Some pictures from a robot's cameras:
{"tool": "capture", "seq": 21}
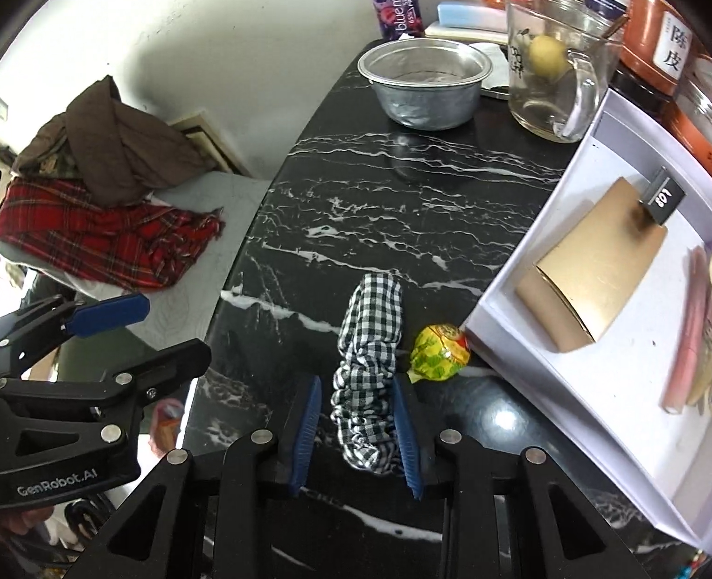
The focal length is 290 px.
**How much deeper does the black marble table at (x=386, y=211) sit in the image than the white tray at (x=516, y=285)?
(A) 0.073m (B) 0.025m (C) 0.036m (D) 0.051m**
D

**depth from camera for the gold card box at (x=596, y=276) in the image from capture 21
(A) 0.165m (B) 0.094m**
B

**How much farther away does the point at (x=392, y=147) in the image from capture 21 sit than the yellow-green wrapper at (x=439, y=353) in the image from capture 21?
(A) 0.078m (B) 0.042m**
A

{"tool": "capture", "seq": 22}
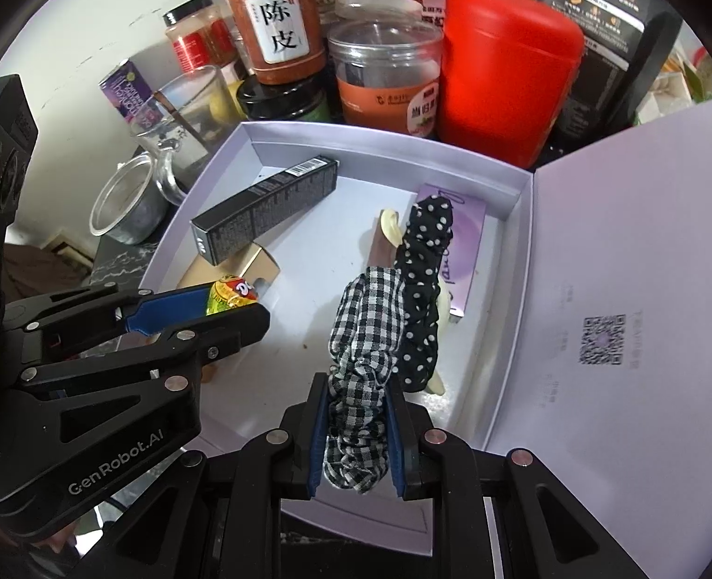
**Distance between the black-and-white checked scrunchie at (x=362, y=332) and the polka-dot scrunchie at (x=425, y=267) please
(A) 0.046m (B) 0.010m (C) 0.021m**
A

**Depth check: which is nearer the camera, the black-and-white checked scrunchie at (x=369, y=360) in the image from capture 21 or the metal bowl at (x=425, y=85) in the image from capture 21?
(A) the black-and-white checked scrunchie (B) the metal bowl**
A

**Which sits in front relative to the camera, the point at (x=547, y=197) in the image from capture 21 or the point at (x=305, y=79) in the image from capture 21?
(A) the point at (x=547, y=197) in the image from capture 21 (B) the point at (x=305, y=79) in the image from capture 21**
A

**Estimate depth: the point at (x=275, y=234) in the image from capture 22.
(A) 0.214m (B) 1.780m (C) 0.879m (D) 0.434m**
A

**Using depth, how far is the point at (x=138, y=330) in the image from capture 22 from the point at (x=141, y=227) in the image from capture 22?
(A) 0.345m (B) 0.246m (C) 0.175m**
C

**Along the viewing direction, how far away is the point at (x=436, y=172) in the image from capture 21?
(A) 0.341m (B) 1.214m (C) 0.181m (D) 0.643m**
C

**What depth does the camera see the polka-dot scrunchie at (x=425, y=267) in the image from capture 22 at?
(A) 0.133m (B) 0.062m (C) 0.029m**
A

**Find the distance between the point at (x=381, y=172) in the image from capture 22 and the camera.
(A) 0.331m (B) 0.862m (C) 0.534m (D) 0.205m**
D

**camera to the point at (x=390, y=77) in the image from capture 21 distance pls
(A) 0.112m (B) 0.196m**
B

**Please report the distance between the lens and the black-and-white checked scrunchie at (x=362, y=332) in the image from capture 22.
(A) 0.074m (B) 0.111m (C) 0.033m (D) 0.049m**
B

